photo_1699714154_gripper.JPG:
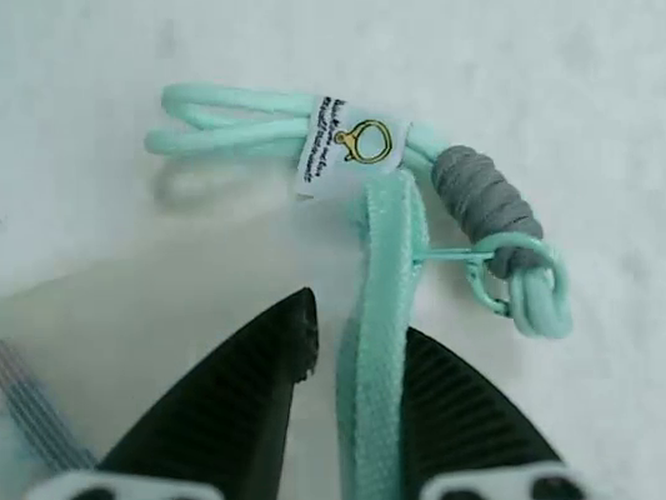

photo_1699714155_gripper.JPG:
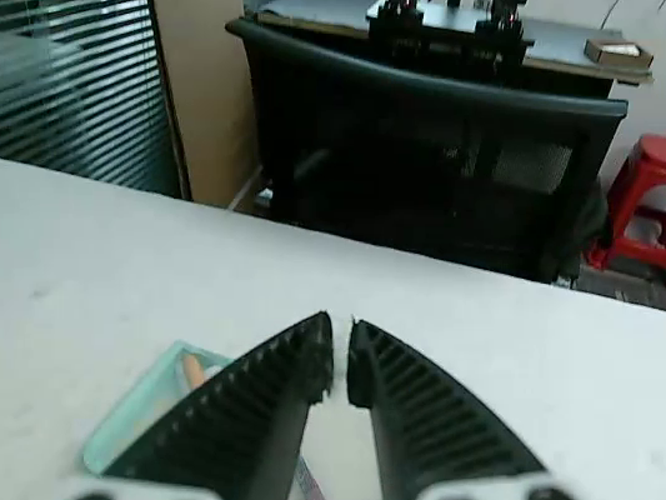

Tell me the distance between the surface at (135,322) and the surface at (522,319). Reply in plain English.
Estimated: 36.6 cm.
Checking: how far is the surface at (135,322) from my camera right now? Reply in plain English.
About 51.1 cm from the camera.
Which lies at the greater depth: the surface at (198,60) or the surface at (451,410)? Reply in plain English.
I'd go with the surface at (198,60).
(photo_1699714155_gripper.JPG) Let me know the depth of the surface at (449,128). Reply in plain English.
Roughly 62.1 cm.
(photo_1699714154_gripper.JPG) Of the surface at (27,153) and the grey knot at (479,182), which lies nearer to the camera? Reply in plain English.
The nearer one is the grey knot at (479,182).
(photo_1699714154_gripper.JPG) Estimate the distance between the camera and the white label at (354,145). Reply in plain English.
Around 16.7 cm.
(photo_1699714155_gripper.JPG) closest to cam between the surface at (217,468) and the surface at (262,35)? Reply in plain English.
Closer: the surface at (217,468)
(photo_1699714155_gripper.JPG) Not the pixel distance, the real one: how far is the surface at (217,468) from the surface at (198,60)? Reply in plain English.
roughly 127.5 cm
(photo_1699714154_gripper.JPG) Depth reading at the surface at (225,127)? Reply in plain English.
About 17.6 cm.
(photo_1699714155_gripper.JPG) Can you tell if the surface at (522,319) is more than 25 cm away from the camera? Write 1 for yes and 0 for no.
1
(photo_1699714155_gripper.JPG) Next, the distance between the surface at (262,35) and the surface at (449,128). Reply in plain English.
Approximately 23.3 cm.
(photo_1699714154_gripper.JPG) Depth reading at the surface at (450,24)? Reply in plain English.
The camera is 17.2 cm from the surface at (450,24).
